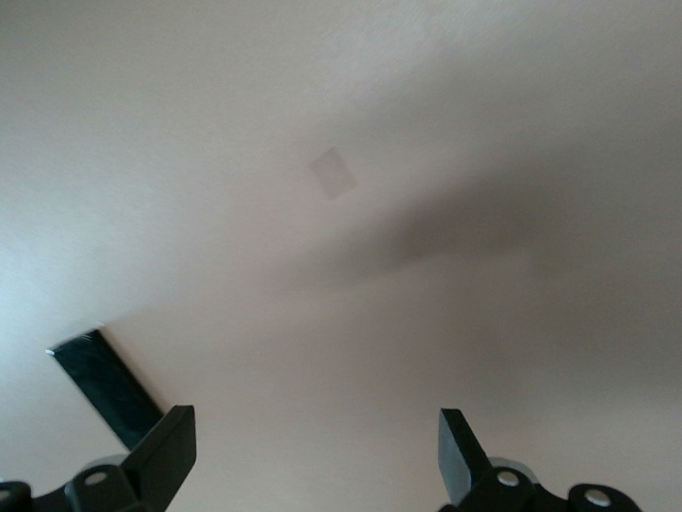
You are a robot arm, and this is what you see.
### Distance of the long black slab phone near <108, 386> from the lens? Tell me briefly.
That's 42.2 cm.

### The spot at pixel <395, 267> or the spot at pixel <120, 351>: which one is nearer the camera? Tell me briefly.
It's the spot at pixel <395, 267>.

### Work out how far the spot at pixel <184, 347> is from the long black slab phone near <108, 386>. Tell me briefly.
approx 11.3 cm

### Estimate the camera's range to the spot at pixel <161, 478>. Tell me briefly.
I'd estimate 12.3 cm.

